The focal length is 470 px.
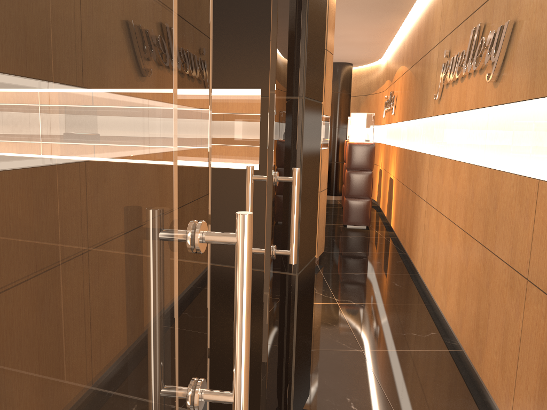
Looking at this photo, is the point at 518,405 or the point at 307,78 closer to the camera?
the point at 307,78

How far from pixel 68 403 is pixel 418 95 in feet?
20.3

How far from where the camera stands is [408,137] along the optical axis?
6.66m

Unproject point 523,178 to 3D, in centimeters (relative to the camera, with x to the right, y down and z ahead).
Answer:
(134, -14, 254)

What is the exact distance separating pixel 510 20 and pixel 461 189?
138 cm

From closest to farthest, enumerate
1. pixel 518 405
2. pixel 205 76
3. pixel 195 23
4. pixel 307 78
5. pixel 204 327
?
1. pixel 195 23
2. pixel 205 76
3. pixel 204 327
4. pixel 307 78
5. pixel 518 405

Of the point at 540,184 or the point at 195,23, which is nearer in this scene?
the point at 195,23

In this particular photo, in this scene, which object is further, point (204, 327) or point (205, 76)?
point (204, 327)

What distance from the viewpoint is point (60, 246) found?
1.09 feet

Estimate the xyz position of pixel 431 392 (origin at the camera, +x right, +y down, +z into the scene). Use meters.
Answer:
(1.03, 1.22, 3.08)

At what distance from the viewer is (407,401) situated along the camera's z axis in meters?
2.96

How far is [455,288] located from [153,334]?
3669mm

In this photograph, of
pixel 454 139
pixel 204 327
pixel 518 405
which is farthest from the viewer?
pixel 454 139

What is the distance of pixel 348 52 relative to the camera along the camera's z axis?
9.87 meters

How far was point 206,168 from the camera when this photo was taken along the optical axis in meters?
0.70

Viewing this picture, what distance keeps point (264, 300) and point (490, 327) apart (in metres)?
2.02

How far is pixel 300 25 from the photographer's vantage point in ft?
7.10

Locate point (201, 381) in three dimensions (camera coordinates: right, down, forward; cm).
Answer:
(-11, 26, 71)

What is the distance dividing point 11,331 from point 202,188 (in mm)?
415

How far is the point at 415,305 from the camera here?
465 centimetres

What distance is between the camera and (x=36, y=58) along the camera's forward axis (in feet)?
0.97

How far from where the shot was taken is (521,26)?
8.77 feet

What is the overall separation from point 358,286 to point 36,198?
5.07 m
